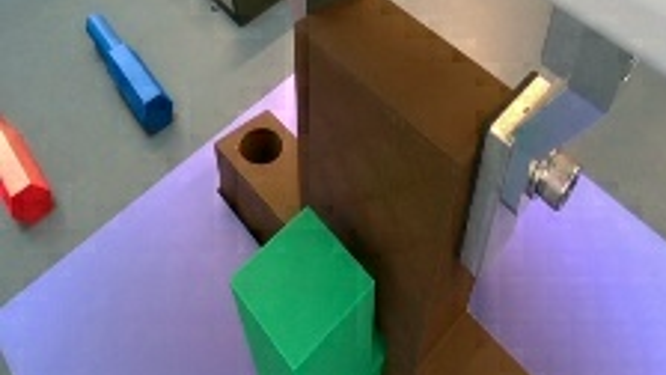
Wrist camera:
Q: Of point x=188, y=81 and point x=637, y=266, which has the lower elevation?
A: point x=188, y=81
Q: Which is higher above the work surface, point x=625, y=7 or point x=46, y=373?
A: point x=625, y=7
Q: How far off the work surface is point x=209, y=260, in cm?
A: 5.3
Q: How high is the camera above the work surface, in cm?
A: 22.3
